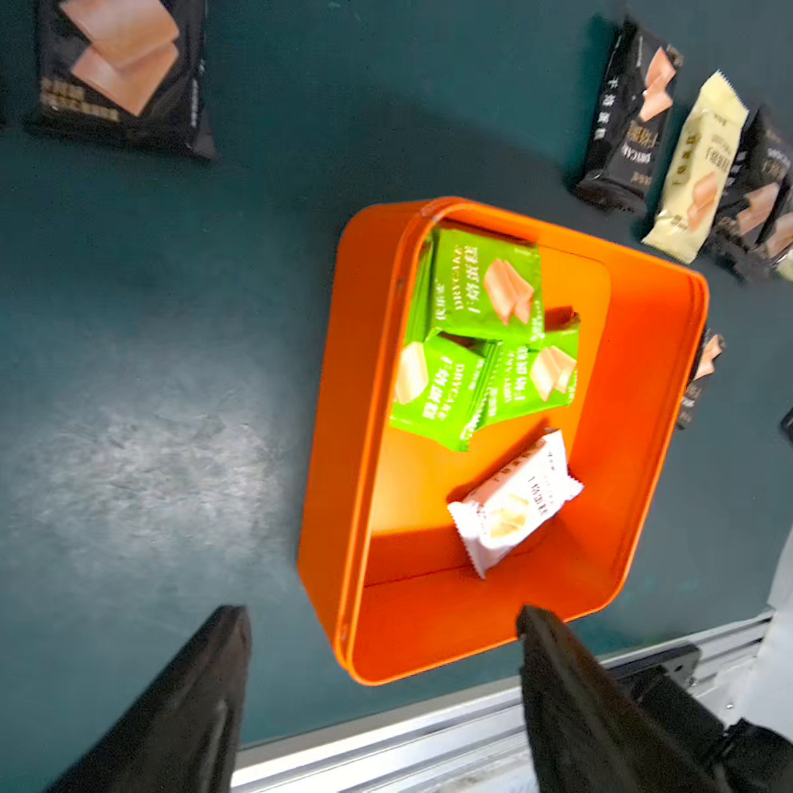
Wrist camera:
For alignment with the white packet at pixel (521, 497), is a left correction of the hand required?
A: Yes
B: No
B: No
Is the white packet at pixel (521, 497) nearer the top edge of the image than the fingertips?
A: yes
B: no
A: yes
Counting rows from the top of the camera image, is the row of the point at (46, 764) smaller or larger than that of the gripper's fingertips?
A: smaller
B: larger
B: larger
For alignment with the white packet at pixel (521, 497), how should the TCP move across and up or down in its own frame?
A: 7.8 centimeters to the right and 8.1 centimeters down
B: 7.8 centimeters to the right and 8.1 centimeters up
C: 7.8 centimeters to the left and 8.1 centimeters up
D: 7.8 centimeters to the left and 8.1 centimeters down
A: 7.8 centimeters to the right and 8.1 centimeters down
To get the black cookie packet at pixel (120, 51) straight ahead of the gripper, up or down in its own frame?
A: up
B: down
A: up
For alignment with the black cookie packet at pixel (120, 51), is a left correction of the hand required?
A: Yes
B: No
A: Yes
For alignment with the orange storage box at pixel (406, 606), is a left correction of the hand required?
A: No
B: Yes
A: No
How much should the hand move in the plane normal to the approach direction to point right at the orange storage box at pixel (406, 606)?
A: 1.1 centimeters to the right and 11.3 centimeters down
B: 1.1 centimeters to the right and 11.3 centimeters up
A: 1.1 centimeters to the right and 11.3 centimeters down
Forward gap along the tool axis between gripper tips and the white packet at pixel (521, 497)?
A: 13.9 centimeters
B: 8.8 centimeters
A: 13.9 centimeters
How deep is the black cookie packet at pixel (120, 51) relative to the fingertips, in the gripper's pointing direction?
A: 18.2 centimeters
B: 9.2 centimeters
B: 9.2 centimeters
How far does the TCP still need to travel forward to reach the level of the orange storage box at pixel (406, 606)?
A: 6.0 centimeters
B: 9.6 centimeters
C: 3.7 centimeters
B: 9.6 centimeters
